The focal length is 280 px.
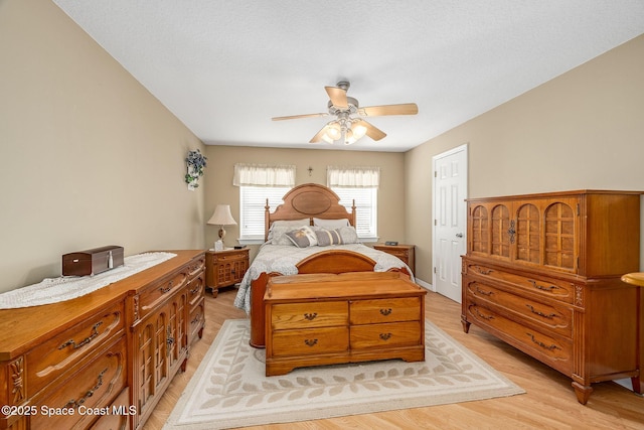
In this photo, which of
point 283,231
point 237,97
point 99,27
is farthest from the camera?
point 283,231

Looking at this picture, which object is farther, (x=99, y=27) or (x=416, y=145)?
(x=416, y=145)

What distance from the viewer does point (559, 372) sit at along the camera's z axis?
2146 millimetres

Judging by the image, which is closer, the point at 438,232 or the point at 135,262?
the point at 135,262

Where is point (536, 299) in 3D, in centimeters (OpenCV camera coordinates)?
(172, 68, 221)

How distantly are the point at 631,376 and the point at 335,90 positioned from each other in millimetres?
2971

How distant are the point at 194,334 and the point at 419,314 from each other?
2.10 metres

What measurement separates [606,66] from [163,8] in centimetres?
328

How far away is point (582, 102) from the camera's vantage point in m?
2.39

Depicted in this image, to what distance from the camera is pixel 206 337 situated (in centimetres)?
292

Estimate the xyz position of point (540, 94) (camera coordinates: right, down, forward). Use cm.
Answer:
(217, -120, 274)

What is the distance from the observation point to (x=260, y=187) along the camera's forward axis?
5.12m

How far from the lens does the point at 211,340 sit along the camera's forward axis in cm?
286

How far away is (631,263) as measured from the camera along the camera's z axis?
1985 millimetres

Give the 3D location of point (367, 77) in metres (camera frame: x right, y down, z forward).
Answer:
(0.42, -1.26, 2.52)

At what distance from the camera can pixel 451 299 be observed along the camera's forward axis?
414 centimetres

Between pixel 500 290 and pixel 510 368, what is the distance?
0.64m

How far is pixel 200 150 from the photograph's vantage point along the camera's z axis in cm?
466

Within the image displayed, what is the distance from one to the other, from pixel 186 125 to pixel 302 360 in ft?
11.4

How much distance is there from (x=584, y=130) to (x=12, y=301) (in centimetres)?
394

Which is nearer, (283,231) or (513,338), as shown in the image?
(513,338)

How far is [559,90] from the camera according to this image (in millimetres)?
2561

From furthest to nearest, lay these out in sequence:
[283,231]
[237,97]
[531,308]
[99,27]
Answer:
[283,231]
[237,97]
[531,308]
[99,27]
